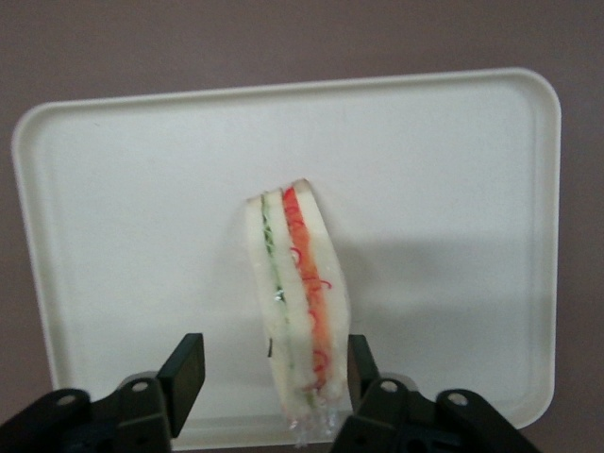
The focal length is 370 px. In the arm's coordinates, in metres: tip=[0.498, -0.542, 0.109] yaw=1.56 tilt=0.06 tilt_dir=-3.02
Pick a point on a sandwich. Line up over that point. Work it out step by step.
Sandwich: pixel (297, 302)
Where the gripper would land: (282, 319)
Offset right in the picture: about 0.008 m
Offset up in the picture: about 0.008 m
Picture right, in the arm's axes = (cos(yaw), sin(yaw)) = (cos(1.56), sin(1.56)) = (0.011, 1.000)
Picture up, in the arm's axes = (-sin(yaw), cos(yaw)) = (-1.000, 0.011)
Move = offset right * picture right + offset up * picture up = 0.008 * (0.011, 1.000) + 0.008 * (-1.000, 0.011) = (-0.008, 0.008) m
Target = tip + move = (0.498, -0.542) + (-0.008, 0.008) = (0.490, -0.534) m
Length of the move = sqrt((-0.008)^2 + 0.008^2) = 0.011 m
Lined up to begin with (within 0.02 m)? 0.011 < 0.02, so yes
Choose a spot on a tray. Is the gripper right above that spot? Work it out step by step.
Tray: pixel (142, 189)
Where the gripper would land: (282, 319)
Offset right in the picture: about -0.106 m
Offset up in the picture: about 0.073 m
Picture right, in the arm's axes = (cos(yaw), sin(yaw)) = (cos(1.56), sin(1.56)) = (0.011, 1.000)
Picture up, in the arm's axes = (-sin(yaw), cos(yaw)) = (-1.000, 0.011)
Move = offset right * picture right + offset up * picture up = -0.106 * (0.011, 1.000) + 0.073 * (-1.000, 0.011) = (-0.074, -0.105) m
Target = tip + move = (0.498, -0.542) + (-0.074, -0.105) = (0.424, -0.647) m
Length of the move = sqrt((-0.074)^2 + (-0.105)^2) = 0.128 m
Lined up (within 0.02 m)? 0.128 >= 0.02, so no
